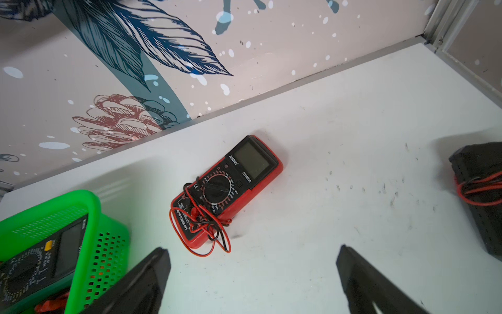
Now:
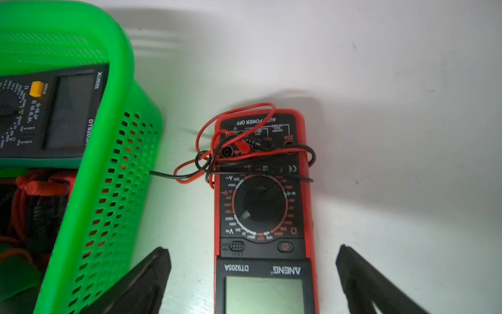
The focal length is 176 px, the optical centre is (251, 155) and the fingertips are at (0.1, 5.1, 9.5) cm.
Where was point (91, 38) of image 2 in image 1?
[78, 204]
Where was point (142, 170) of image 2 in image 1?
[117, 267]
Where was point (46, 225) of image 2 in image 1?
out of view
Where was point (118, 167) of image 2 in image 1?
[98, 267]
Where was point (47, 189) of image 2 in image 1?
[55, 304]
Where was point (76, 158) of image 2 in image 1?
[72, 273]
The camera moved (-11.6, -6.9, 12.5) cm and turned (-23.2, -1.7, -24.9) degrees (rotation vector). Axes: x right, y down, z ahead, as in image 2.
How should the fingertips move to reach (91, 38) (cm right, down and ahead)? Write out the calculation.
In image 1: (78, 204)
Lens distortion: small, but non-square pixels can throw off triangulation
Depth ≈ 14.9 cm
Right of the camera ≈ -13.7 cm
Down from the camera ≈ -9.3 cm
Offset = (right, down, depth) - fingertips = (-13.7, -9.3, 14.9) - (0.1, 5.1, 9.5) = (-13.8, -14.4, 5.4) cm
Would closing now pinch that exact spot? no
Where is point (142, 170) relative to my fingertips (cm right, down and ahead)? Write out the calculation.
In image 1: (117, 267)
Lens distortion: small, but non-square pixels can throw off triangulation
Depth ≈ 17.8 cm
Right of the camera = (x - centre x) * depth / focal length = (142 - 251) * 17.8 / 176 = -11.0 cm
Down from the camera = (y - centre y) * depth / focal length = (170 - 155) * 17.8 / 176 = 1.5 cm
Offset = (right, down, depth) - fingertips = (-11.0, 1.5, 17.8) - (0.1, 5.1, 9.5) = (-11.1, -3.6, 8.3) cm
Would closing now pinch that exact spot? no
